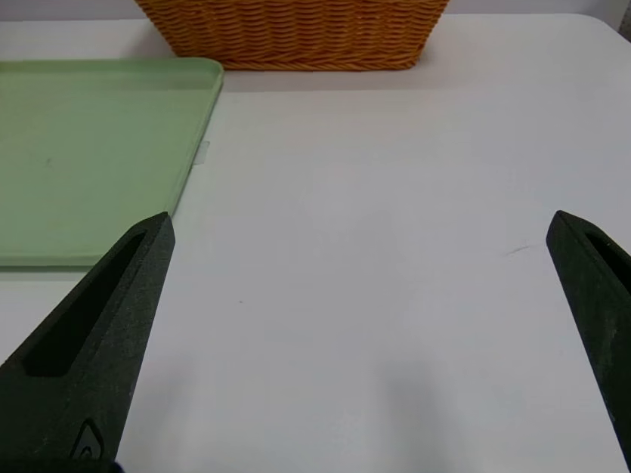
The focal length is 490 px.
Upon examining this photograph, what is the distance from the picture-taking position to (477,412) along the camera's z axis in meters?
0.196

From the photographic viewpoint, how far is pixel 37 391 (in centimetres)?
6.8

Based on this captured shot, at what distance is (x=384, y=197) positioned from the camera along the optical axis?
306 mm

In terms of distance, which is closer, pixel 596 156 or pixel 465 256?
pixel 465 256

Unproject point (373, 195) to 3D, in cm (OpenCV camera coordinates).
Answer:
(3.6, -2.6, 30.8)

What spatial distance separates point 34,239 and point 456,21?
49.0 centimetres

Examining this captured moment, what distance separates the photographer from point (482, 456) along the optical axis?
0.182m

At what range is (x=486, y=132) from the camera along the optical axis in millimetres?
365

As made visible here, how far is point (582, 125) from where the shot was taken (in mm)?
370

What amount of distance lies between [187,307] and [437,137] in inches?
8.72

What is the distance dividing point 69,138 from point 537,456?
36.2 cm

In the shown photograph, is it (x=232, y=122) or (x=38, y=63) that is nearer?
(x=232, y=122)

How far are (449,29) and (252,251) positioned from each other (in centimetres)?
39.7

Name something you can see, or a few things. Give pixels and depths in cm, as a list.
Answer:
- green tray (17, 193): 31.6 cm

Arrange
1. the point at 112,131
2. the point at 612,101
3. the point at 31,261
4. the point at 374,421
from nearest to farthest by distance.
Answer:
1. the point at 374,421
2. the point at 31,261
3. the point at 112,131
4. the point at 612,101

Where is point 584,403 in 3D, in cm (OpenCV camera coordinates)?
(11.0, 6.8, 19.7)

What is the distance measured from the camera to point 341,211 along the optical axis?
29.7 cm

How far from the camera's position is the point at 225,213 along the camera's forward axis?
0.298 metres
